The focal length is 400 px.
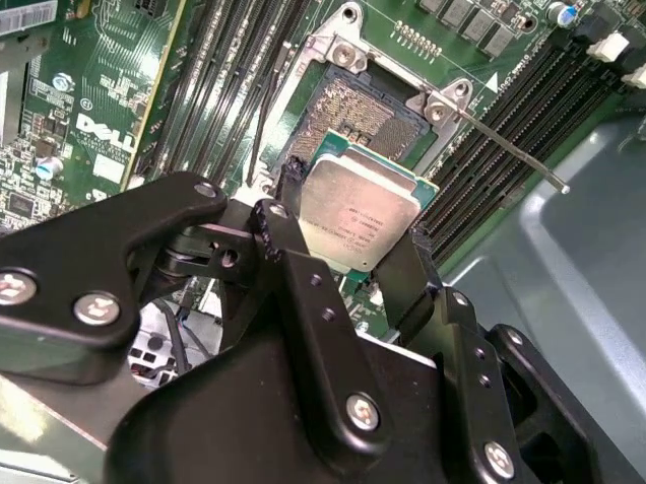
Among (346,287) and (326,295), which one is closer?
(326,295)

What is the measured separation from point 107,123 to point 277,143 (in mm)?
78

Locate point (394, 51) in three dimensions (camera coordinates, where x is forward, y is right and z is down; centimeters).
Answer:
(16.0, 2.9, -7.7)

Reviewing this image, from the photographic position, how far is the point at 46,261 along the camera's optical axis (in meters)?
0.064

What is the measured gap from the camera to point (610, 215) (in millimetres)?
161

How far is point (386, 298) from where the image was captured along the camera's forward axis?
0.146 m

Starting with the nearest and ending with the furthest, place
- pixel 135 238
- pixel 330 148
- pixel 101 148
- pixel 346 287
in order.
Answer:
pixel 135 238 < pixel 330 148 < pixel 101 148 < pixel 346 287

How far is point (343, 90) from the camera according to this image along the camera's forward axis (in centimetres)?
16.7

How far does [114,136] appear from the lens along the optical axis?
0.605 ft

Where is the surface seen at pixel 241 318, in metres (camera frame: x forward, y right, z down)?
(0.102, -0.021, 0.019)

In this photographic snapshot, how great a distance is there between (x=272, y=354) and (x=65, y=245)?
1.61 inches

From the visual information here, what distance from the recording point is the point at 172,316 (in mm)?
232

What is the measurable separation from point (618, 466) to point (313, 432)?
0.070m

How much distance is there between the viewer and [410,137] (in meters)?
0.179

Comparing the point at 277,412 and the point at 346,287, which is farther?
the point at 346,287

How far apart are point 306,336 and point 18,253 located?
0.049 meters

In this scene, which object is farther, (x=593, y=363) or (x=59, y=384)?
(x=593, y=363)

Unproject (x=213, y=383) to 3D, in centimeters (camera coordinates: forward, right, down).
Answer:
(6.3, -1.7, 2.2)

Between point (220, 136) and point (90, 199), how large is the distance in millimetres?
82

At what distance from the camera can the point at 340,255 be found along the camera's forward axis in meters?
0.158

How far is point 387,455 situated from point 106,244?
0.062 meters

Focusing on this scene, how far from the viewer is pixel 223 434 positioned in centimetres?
5.6

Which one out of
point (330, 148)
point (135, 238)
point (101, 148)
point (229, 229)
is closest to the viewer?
point (135, 238)
